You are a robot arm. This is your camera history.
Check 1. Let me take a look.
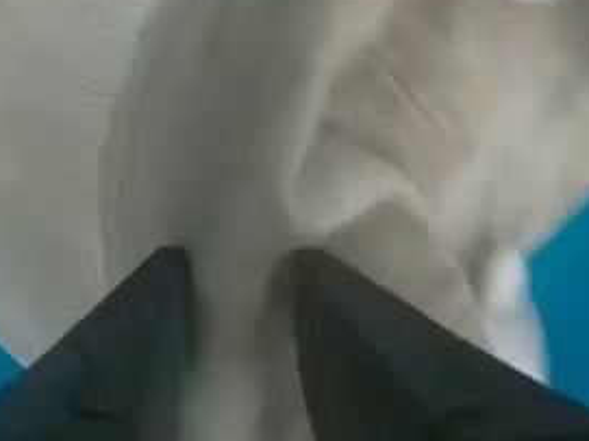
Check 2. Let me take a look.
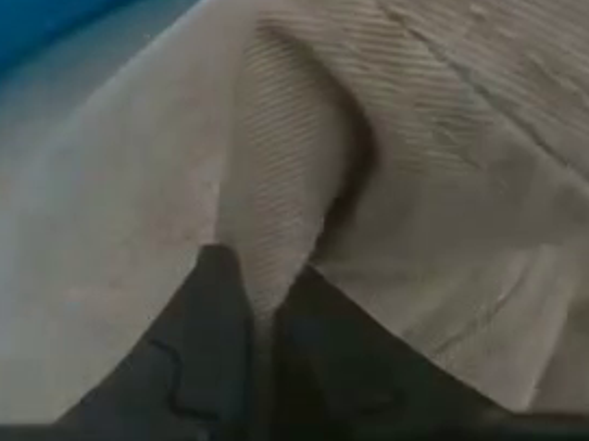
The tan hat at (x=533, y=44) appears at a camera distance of 108 mm.
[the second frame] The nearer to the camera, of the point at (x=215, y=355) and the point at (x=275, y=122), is the point at (x=215, y=355).
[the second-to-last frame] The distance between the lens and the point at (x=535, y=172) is 164 mm.
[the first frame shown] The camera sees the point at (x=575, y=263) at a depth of 229 mm.
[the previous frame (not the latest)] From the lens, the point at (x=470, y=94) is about 143 mm away.
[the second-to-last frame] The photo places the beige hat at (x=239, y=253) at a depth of 104 mm.
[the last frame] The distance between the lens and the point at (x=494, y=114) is 109 mm.
